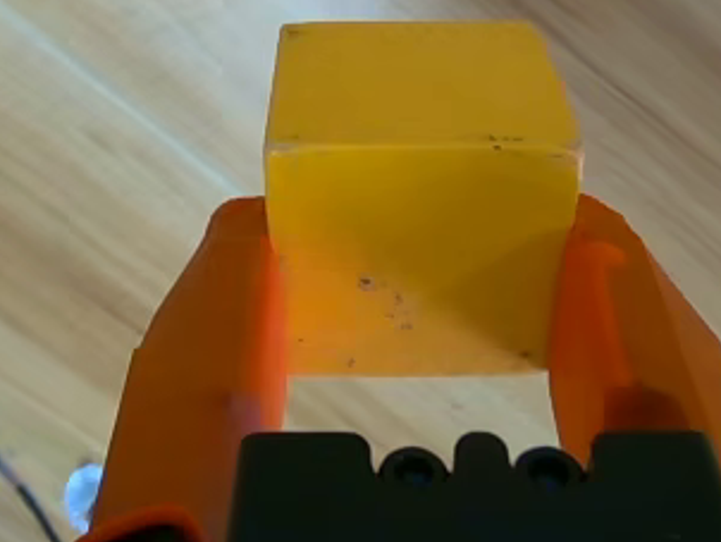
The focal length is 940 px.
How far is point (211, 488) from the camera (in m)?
0.093
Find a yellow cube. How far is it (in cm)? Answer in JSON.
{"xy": [418, 146], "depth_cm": 12.0}
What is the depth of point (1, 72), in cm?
27.3
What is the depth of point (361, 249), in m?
0.129
